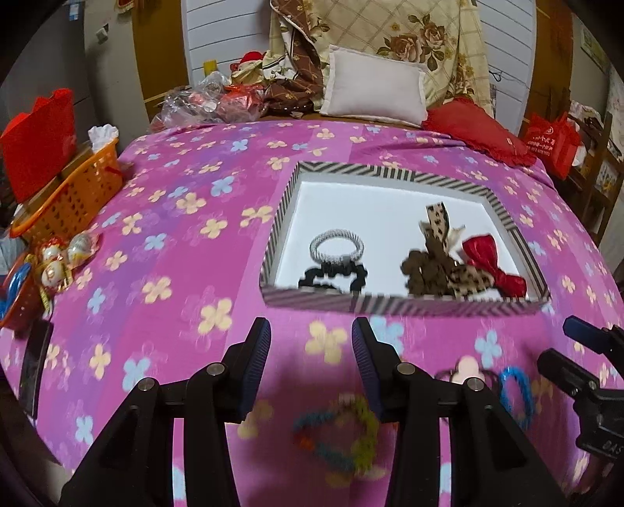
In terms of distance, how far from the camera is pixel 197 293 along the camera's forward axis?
0.758 feet

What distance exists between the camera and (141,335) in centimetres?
19.4

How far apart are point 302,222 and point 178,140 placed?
1.812 ft

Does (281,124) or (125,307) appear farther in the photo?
(281,124)

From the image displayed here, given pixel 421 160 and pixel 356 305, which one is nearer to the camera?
pixel 356 305

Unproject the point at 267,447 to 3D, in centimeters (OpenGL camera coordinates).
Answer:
(-3.4, -13.9, -13.8)

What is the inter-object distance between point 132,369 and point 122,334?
0.153 ft

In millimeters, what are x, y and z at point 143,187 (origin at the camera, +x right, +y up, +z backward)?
(-355, 158, -396)

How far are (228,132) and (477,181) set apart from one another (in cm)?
63.4

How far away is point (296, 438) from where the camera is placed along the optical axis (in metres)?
0.144

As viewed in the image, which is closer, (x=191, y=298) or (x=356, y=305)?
(x=356, y=305)

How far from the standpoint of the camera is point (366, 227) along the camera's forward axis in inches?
11.43

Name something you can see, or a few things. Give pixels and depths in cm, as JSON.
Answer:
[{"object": "bedspread", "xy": [164, 218], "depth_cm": 31.3}]

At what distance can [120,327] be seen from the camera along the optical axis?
197 mm

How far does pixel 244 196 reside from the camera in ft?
1.120

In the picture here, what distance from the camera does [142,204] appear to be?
0.352 m

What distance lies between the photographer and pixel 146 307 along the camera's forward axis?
217 mm

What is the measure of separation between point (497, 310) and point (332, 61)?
102.0 cm
